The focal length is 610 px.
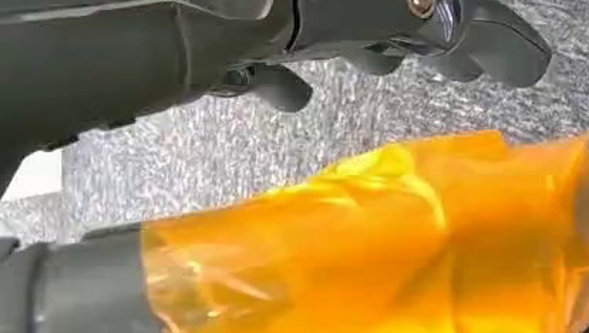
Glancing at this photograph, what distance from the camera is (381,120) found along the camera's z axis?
0.786 meters

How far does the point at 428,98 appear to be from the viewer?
0.729 metres

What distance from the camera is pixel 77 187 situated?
1.465m

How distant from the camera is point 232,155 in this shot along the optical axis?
102.8cm

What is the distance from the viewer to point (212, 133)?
1053 millimetres

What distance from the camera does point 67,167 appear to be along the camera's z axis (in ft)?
4.838

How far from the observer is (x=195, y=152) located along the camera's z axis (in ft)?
3.615

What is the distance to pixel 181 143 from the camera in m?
1.126
